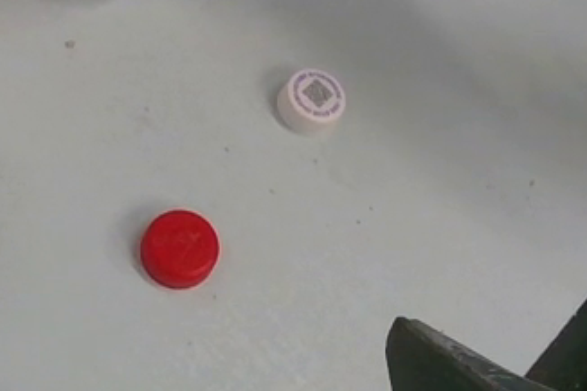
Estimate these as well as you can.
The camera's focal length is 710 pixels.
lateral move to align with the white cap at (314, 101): 0.060 metres to the right.
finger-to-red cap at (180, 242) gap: 0.137 metres.
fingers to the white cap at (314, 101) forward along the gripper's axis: 0.179 metres.
